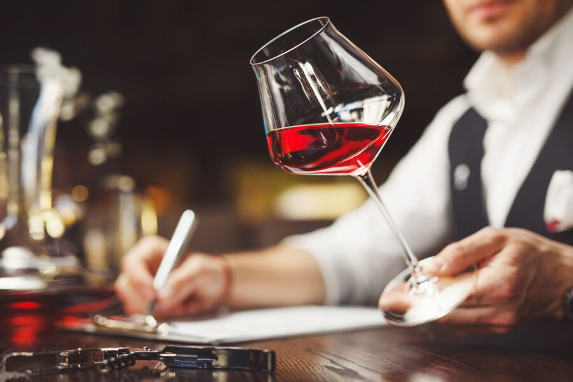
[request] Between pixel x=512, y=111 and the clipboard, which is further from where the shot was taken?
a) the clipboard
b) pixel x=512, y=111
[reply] b
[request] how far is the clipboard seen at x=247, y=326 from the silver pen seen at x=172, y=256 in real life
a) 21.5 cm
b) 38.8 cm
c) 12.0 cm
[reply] c
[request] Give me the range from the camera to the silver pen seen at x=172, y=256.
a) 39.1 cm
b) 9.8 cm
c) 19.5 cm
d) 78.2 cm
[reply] d
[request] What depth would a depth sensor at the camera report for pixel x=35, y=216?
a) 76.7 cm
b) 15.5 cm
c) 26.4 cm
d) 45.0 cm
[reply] a
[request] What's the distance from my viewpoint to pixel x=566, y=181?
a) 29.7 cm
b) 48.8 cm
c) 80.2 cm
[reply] c
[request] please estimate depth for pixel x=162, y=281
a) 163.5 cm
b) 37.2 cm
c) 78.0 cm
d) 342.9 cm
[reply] c
